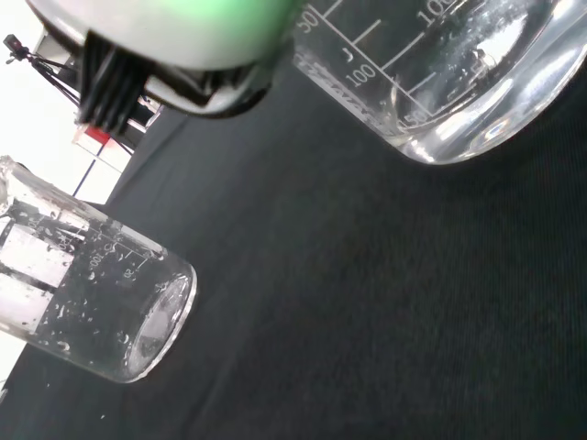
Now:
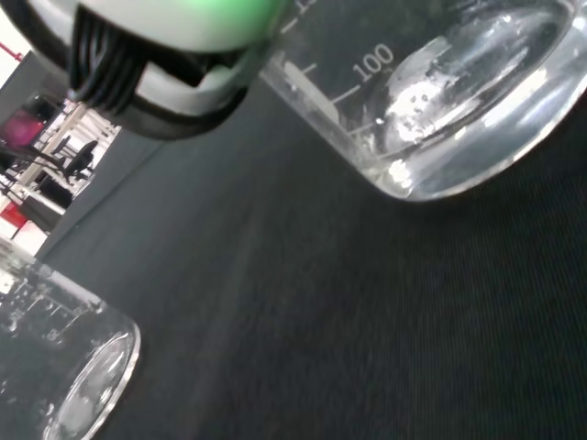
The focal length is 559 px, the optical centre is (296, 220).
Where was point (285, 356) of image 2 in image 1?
[298, 312]
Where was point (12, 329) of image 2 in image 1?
[91, 278]
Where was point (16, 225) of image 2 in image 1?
[100, 141]
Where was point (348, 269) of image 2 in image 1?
[349, 242]
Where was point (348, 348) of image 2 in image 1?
[341, 312]
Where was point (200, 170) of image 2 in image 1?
[248, 117]
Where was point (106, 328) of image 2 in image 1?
[168, 272]
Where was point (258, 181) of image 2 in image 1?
[293, 139]
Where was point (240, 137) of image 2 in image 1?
[283, 87]
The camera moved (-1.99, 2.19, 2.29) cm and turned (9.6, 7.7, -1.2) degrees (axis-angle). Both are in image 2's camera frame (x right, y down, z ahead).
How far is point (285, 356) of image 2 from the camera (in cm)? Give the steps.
Same point in image 1: (298, 312)
Lens distortion: small
Without the rotation = (298, 312) rotated by (-9.6, -7.7, 1.2) degrees = (218, 413)
Parallax in x = 218 - 285 = -67 px
Pixels from centre = 218 - 296 = -78 px
Depth = (focal length * move right - pixels from centre * move ahead) / parallax = (559 * (-1.99) - (-78) * 2.29) / (-67) = (-1112.41 - (-178.62)) / (-67) = -933.79 / (-67) = 13.9 cm
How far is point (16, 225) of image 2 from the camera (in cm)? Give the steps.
Same point in image 1: (100, 141)
Lens distortion: small
Without the rotation = (100, 141) rotated by (-9.6, -7.7, 1.2) degrees = (14, 228)
Parallax in y = 228 - 225 = 3 px, too small to triangulate
Estimated depth ~ 276.2 cm
